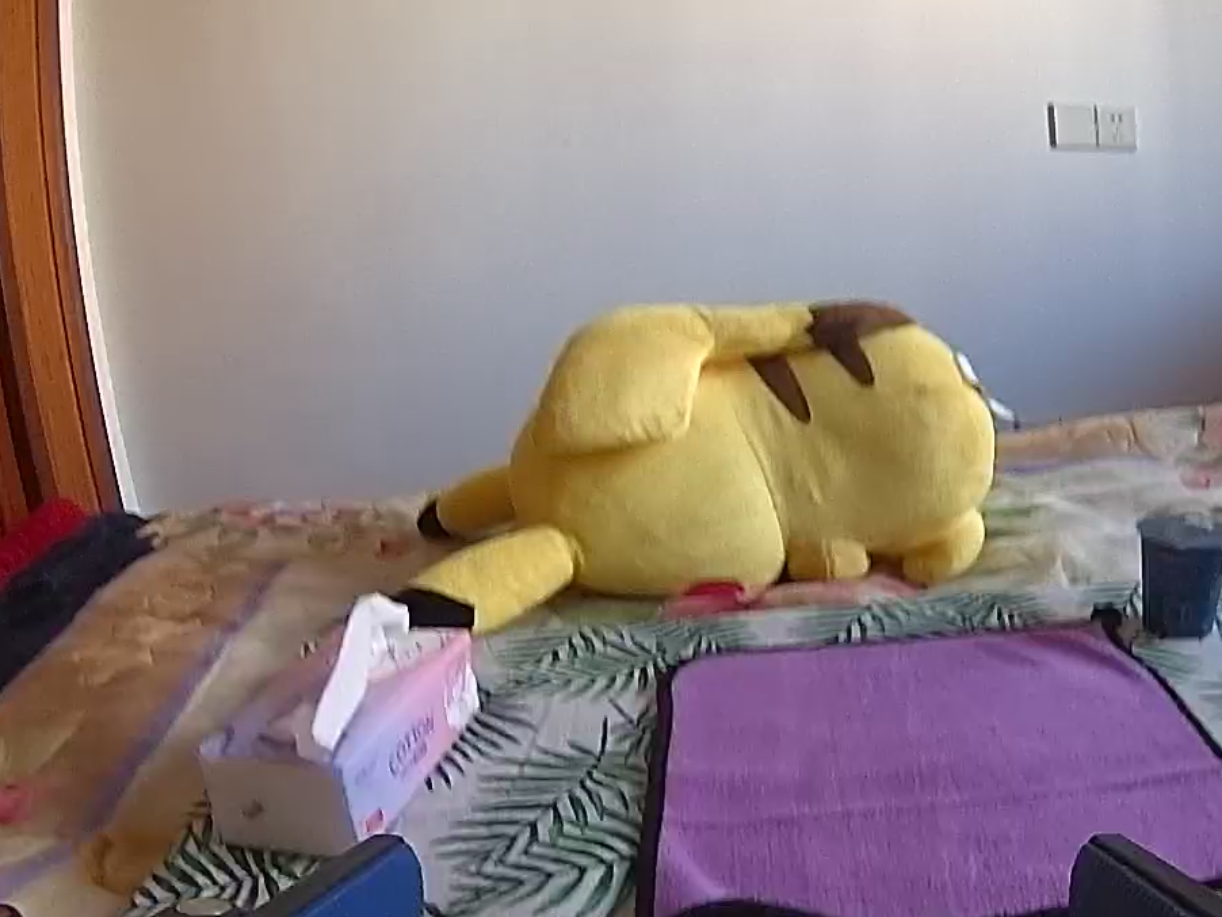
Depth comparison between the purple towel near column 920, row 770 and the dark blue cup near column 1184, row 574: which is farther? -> dark blue cup
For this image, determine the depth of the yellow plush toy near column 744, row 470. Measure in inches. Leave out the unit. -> 29.7
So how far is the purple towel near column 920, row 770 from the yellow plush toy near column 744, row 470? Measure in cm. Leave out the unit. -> 33.9
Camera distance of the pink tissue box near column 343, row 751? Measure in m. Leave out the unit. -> 0.425
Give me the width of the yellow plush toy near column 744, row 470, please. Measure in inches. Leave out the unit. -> 9.0
